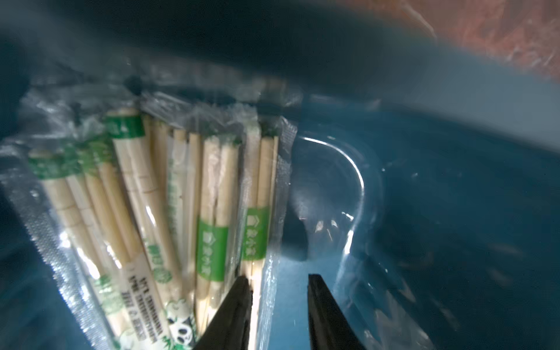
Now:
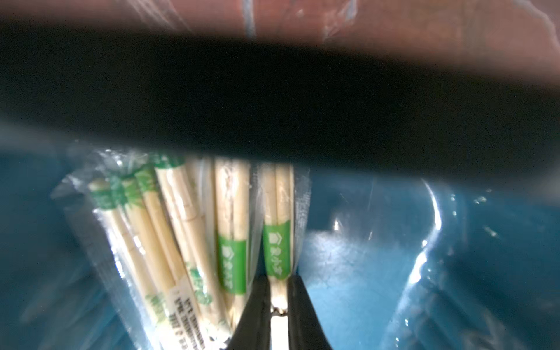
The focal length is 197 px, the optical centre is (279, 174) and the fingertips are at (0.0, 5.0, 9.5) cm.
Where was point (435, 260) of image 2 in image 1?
[362, 230]
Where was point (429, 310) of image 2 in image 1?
[359, 275]
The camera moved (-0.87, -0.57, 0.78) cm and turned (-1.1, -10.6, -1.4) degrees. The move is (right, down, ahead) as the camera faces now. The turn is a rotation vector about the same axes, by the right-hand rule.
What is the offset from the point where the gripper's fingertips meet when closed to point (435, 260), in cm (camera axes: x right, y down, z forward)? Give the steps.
Match in image 1: (362, 230)
Lens distortion: small
Without the rotation = (362, 230) rotated by (1.1, 10.6, 1.4) degrees = (407, 234)
Shift in x = 407 - 435 = -28 px
Pixels from centre = 407 - 279 = 128 px
Depth = (focal length × move right - pixels from centre × move ahead) / shift = (197 × (-0.87) - 128 × 0.78) / (-28) = (-171.39 - 99.84) / (-28) = -271.23 / (-28) = 9.7 cm
Right of the camera ≈ 7.7 cm
Down from the camera ≈ 4.0 cm
Offset = (right, down, depth) - fingertips = (7.7, 4.0, 9.7) - (0.0, 5.0, 9.5) = (7.7, -1.0, 0.2) cm
Would the fingertips close on that exact spot? no
